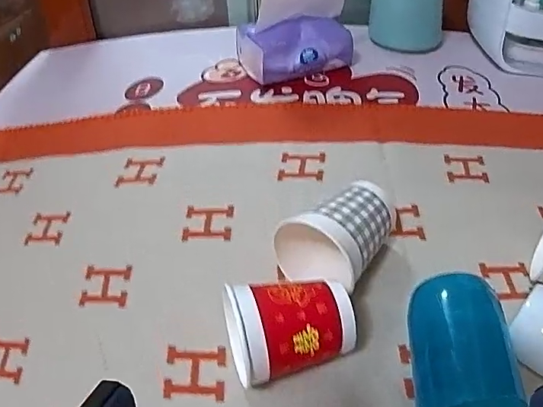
<question>Suppose the frame were flipped horizontally; would the blue cup at 466,375 then be leftward of the grey checked paper cup at 330,241?</question>
<answer>Yes.</answer>
<question>Is the blue cup at 466,375's center x pixel coordinate greater than the red cup at 284,327's?</question>
<answer>Yes.</answer>
<question>Which of the purple tissue pack or the blue cup at 466,375 has the larger y coordinate if y increases upward in the image?</question>
<answer>The purple tissue pack.</answer>
<question>A horizontal line sweeps up the photo from the bottom edge. Which of the red cup at 284,327 or the purple tissue pack does it touch first?</question>
<answer>The red cup.</answer>
